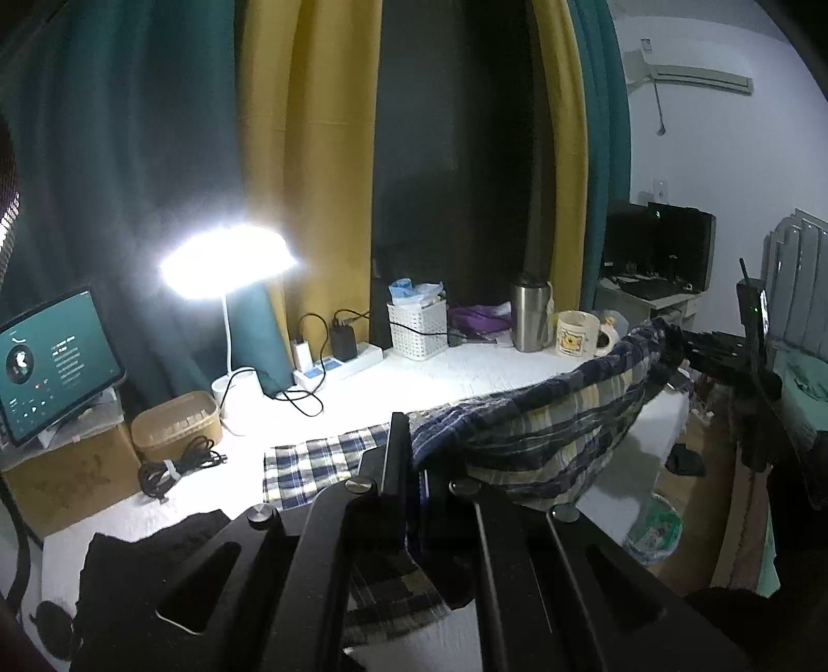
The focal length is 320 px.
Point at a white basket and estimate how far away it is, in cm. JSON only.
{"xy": [429, 320], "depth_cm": 64.4}
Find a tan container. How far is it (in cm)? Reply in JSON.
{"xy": [162, 430], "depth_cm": 35.9}
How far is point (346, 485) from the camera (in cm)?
7.9
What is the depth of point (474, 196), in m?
0.808
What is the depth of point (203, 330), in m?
0.437
